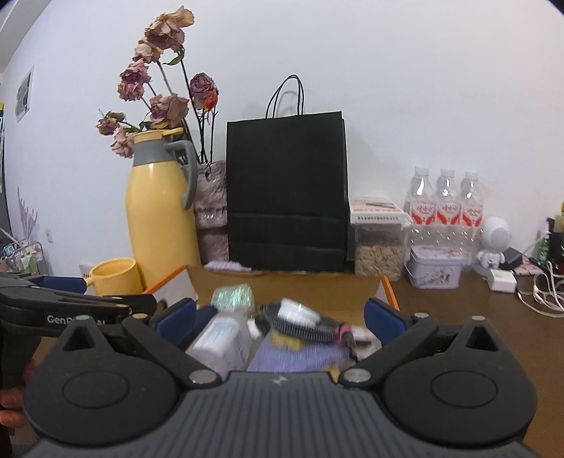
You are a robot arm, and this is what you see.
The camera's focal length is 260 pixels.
Operator: What is the distance between the camera and point column 435, row 219? A rough figure will do. Answer in a sentence.
Robot: Looking through the camera, point column 435, row 219 is about 491 mm away.
Operator: What is the distance between the camera and point column 271, row 103? A rough figure will do. Answer in a sentence.
Robot: Looking through the camera, point column 271, row 103 is about 575 mm away.
Operator: What is the distance between the camera and point column 488, row 358? A rough figure will do. Answer in a sentence.
Robot: Looking through the camera, point column 488, row 358 is about 50 mm away.
Operator: What is the distance between the camera and point column 162, row 177? A rough figure will do. Answer in a sentence.
Robot: Looking through the camera, point column 162, row 177 is about 435 mm away.
